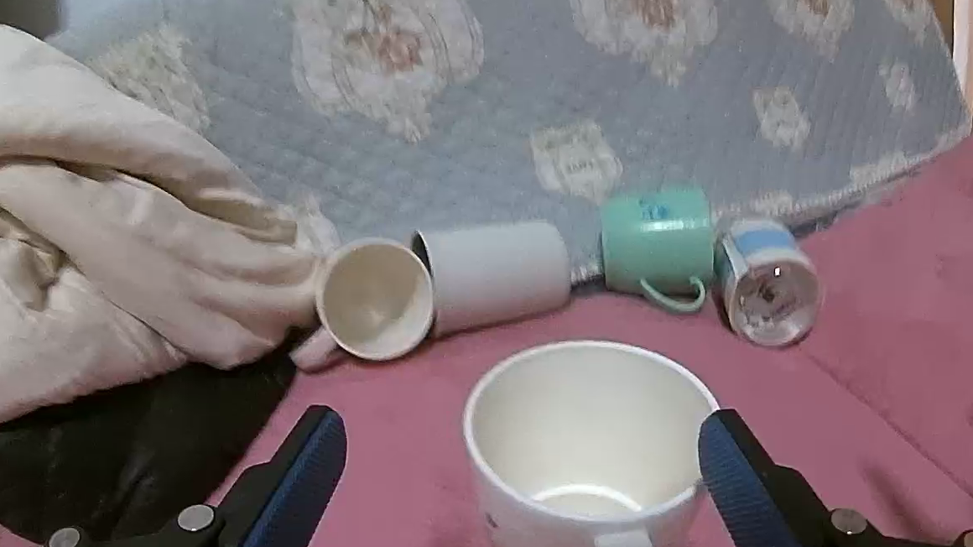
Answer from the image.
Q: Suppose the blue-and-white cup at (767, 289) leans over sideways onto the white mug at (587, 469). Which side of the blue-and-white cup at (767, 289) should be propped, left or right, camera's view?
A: Left.
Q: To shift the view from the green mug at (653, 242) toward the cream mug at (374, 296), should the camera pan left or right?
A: Left.
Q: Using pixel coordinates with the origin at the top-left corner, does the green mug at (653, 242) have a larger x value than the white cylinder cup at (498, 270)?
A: Yes.
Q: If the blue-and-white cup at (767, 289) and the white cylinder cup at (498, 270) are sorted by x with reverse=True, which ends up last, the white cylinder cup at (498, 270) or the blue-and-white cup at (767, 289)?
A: The white cylinder cup.
